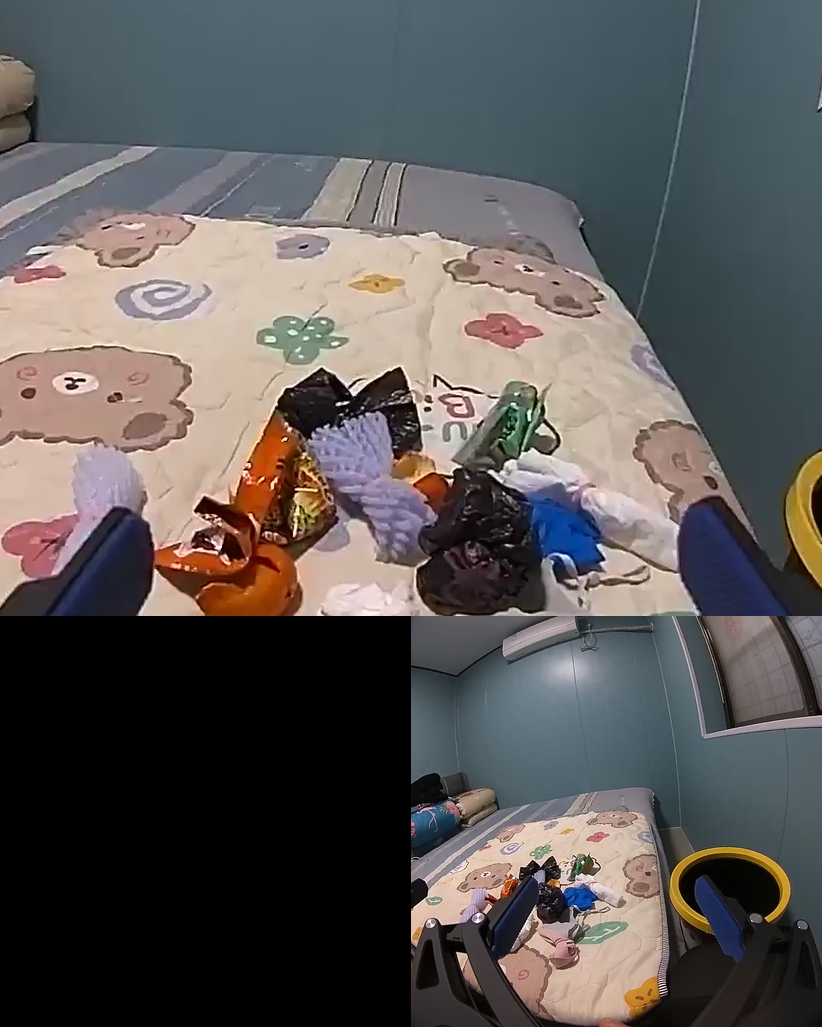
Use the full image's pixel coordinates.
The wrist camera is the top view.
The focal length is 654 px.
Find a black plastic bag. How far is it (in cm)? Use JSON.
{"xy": [477, 538], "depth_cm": 36.2}
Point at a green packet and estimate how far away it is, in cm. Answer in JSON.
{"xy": [503, 420], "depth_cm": 51.1}
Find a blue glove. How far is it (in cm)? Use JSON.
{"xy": [563, 522], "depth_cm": 42.5}
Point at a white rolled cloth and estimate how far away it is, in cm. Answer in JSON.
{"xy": [625, 507], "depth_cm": 42.2}
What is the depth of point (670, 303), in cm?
175.7
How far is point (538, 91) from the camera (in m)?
1.79
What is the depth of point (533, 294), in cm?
83.5
